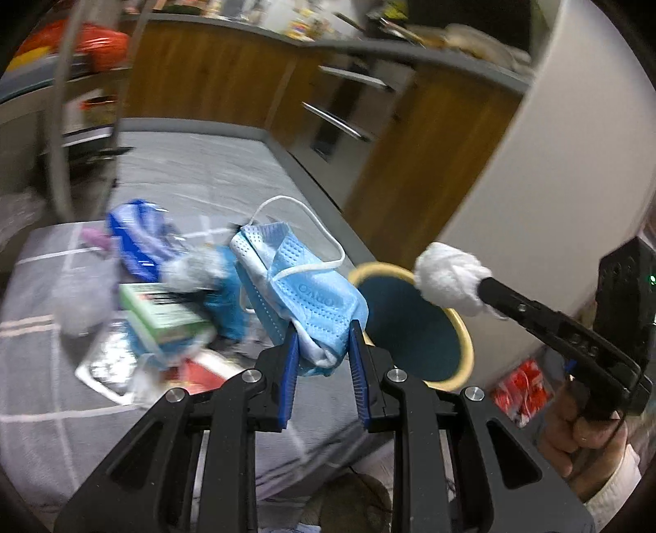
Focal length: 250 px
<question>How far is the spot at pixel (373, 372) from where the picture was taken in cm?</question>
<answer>about 8.1 cm</answer>
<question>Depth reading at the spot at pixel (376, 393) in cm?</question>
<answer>about 7.2 cm</answer>
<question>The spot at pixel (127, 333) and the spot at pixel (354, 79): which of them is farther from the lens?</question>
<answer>the spot at pixel (354, 79)</answer>
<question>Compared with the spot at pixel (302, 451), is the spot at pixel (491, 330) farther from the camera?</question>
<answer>yes</answer>
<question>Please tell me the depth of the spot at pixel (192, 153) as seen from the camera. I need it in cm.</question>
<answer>about 109.3 cm</answer>
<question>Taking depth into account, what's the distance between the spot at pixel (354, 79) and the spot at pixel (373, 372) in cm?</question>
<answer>about 101.9 cm</answer>
